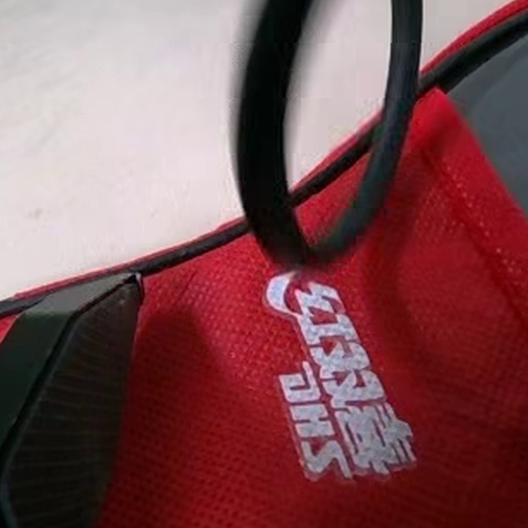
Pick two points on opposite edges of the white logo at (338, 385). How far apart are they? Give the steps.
Real size ≈ 2.9 cm
Endpoints: (309, 282), (365, 476)
Size in the image = sqrt((365 - 309)^2 + (476 - 282)^2) = 202 px
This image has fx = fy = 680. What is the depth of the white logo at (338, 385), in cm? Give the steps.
Distance from the camera = focal length * real size / size in the image = 680 * 2.9 / 202 = 9.8 cm
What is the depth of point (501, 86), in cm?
12.5
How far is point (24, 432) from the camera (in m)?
0.063
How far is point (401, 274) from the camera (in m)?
0.106
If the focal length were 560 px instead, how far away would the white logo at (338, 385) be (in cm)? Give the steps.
Distance from the camera = focal length * real size / size in the image = 560 * 2.9 / 202 = 8.0 cm
